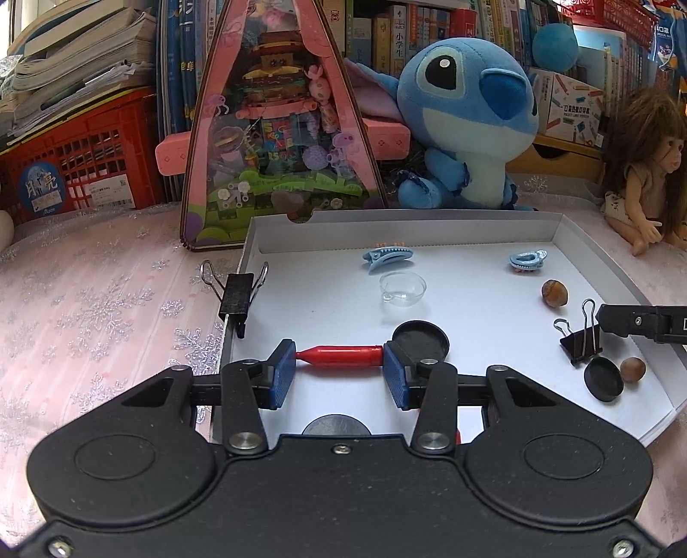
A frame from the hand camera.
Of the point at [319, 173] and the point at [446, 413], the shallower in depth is the point at [446, 413].
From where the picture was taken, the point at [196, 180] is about 23 cm away.
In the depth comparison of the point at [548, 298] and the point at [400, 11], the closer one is the point at [548, 298].
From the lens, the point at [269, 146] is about 24 cm away.
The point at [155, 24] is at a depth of 21 cm.
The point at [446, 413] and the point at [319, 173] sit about 22 cm from each other.
